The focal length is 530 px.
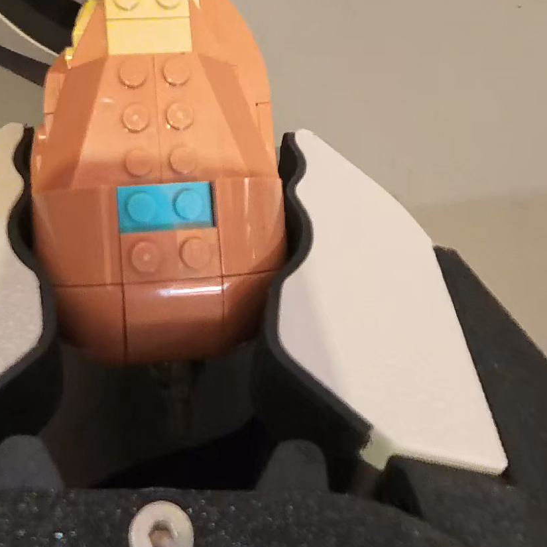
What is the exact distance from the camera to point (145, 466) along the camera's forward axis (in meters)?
0.152

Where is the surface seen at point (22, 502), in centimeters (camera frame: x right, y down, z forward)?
(-2.5, 2.2, 5.4)

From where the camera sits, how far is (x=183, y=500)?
58 mm

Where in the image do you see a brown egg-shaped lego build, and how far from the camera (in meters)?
(156, 223), 0.087 meters

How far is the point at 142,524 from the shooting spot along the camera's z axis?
5.6 centimetres

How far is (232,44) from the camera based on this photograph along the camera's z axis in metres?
0.100

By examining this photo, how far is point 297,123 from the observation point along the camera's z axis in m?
0.165

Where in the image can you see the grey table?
(427, 212)

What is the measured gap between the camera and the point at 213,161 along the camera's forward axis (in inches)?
3.60

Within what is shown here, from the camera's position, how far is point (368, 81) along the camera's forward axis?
0.169 metres

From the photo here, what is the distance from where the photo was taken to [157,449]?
15.3cm
